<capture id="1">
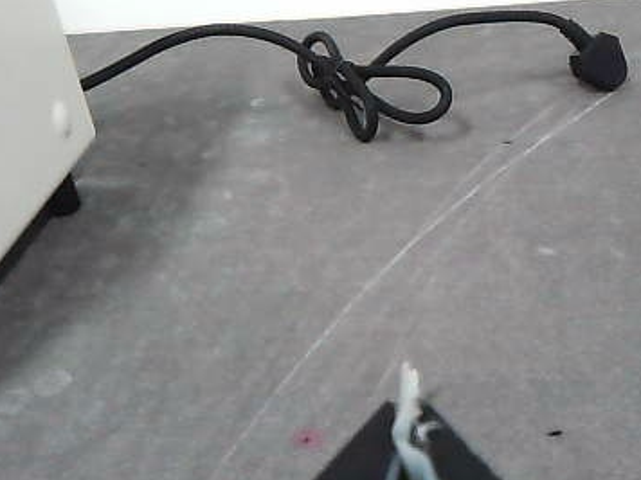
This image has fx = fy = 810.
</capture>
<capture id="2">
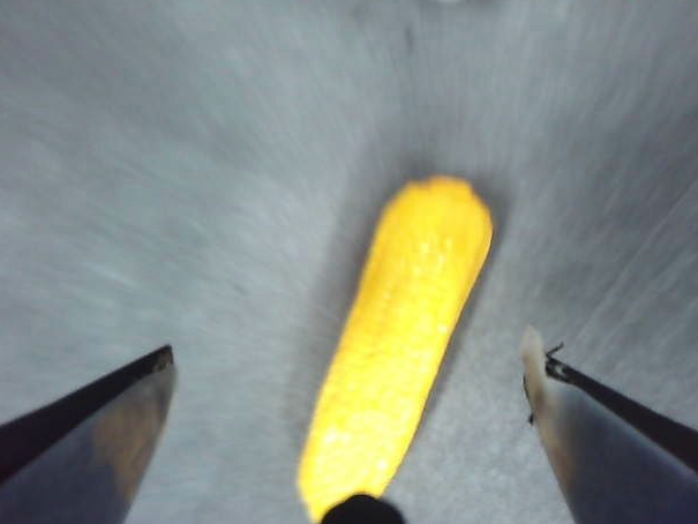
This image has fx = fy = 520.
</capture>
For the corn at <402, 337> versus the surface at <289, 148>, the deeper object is the surface at <289, 148>.
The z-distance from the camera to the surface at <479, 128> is 21.6 cm.
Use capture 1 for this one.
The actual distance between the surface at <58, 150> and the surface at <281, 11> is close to 35.4 cm.
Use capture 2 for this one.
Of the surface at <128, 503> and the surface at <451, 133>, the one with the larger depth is the surface at <451, 133>.
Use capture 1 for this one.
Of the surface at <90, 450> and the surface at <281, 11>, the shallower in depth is the surface at <90, 450>.
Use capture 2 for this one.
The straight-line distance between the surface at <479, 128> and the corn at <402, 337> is 9.4 cm.
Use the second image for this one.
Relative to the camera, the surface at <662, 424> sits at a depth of 9.4 cm.
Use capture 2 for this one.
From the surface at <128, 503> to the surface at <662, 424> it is 10.5 cm.
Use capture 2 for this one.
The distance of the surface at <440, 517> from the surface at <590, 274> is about 11.6 cm.
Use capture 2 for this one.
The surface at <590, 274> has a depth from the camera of 21.0 cm.
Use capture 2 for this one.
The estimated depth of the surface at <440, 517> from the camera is 21.2 cm.
